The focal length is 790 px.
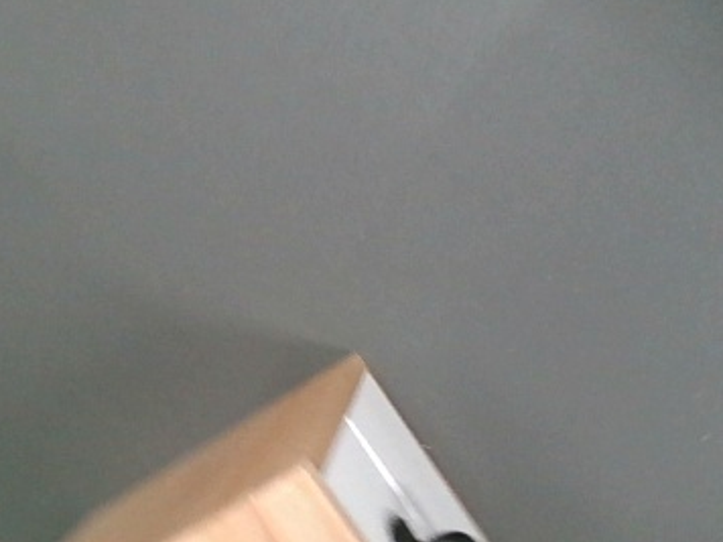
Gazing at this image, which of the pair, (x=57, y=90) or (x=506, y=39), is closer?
(x=506, y=39)

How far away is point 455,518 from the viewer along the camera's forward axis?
0.54 meters

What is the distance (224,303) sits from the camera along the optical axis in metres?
0.58

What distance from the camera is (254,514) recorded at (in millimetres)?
366

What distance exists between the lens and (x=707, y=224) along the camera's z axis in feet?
1.74

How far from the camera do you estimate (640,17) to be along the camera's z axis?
51.5 cm

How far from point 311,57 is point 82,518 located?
398 mm

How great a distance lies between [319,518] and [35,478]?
35.4cm

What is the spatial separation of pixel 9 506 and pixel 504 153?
47.5cm

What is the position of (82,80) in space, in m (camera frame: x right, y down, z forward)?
(-0.195, -0.133, 0.563)

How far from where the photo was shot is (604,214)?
53.6 cm

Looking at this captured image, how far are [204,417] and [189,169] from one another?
0.18 meters

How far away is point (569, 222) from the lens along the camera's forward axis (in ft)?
1.77

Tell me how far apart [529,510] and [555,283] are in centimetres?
17.3

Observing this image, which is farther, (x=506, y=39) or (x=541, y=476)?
(x=541, y=476)

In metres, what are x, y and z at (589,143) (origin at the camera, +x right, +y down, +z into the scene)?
(0.153, -0.085, 0.530)

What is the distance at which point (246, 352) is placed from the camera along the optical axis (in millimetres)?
581

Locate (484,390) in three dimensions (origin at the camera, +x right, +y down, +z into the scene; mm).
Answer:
(89, 87, 565)

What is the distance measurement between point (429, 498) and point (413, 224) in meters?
0.19

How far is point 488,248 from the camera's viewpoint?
21.61 inches

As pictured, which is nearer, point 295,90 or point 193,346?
point 295,90
